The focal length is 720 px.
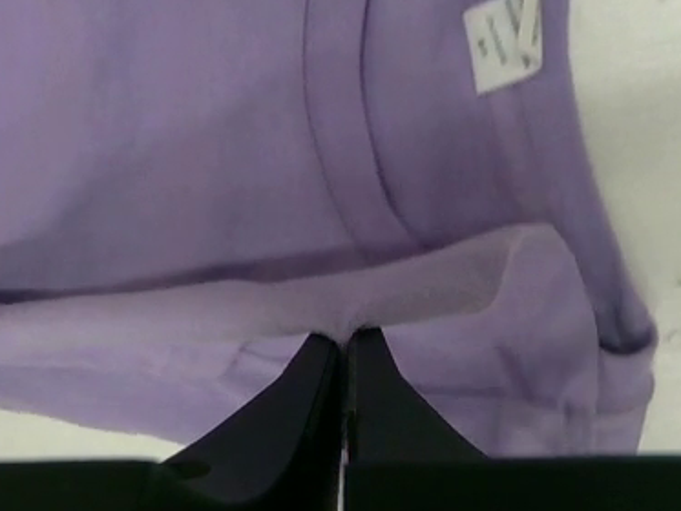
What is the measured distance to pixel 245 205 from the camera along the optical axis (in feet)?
0.872

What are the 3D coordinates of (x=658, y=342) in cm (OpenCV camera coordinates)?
(10.0, 2.7, 22.1)

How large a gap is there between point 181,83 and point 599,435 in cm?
19.0

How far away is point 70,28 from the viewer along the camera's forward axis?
0.272m

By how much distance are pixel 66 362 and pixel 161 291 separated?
63 mm

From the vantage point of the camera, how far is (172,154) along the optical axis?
27.1 centimetres

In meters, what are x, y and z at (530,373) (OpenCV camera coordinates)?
(0.063, 0.039, 0.235)

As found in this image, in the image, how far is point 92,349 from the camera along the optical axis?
12.20 inches

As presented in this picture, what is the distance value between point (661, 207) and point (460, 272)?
0.065 m

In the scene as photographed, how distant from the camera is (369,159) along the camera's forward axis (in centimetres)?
24.0

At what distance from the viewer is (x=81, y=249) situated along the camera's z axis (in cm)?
30.7

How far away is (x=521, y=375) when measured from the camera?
236 mm

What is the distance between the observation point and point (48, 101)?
0.286 meters

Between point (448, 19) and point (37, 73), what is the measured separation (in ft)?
0.546

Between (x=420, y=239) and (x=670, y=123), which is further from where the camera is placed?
(x=420, y=239)

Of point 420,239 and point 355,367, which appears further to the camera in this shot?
point 420,239

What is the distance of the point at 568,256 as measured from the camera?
22.2 centimetres

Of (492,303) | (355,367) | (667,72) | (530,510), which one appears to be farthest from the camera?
(492,303)

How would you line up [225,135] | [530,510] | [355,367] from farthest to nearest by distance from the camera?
[225,135]
[355,367]
[530,510]

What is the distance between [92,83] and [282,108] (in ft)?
0.265

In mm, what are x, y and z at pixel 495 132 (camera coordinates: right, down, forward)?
(48, -38, 221)

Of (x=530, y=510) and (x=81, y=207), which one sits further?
(x=81, y=207)

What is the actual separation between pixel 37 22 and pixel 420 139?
158 millimetres
